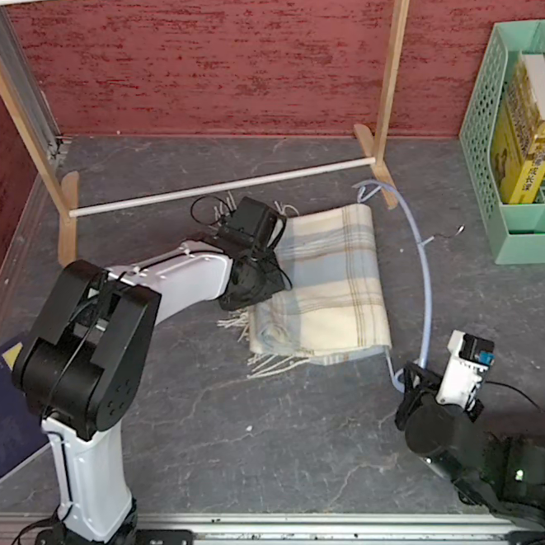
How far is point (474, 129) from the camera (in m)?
1.159
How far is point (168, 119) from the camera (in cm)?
123.7
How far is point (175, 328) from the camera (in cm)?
96.3
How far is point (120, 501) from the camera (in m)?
0.647
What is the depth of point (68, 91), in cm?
117.8
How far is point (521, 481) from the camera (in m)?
0.601
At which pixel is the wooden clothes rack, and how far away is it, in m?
(72, 213), 1.087 m
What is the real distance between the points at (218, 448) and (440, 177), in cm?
64.6
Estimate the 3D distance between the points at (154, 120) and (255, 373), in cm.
59.2
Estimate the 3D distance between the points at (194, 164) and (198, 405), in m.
0.491
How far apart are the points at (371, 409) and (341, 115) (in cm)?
59.5
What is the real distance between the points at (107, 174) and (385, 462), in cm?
73.8
